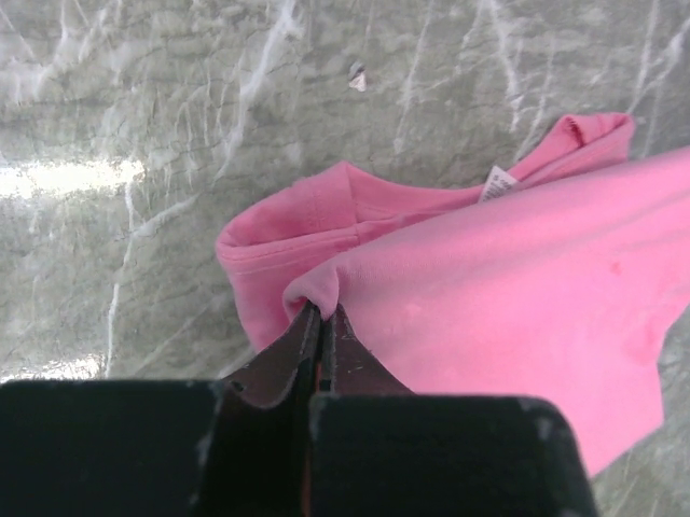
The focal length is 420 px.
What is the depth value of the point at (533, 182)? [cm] It's roughly 23.9 cm from the lens.
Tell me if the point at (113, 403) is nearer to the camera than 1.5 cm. No.
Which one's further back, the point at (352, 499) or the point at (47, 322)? The point at (47, 322) is the more distant one.
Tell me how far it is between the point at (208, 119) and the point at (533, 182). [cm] I get 17.7 cm.
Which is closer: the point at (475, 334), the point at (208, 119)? The closer one is the point at (208, 119).
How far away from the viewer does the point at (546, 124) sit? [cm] The point at (546, 124) sits about 24.5 cm away.
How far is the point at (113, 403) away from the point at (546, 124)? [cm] approx 26.8 cm
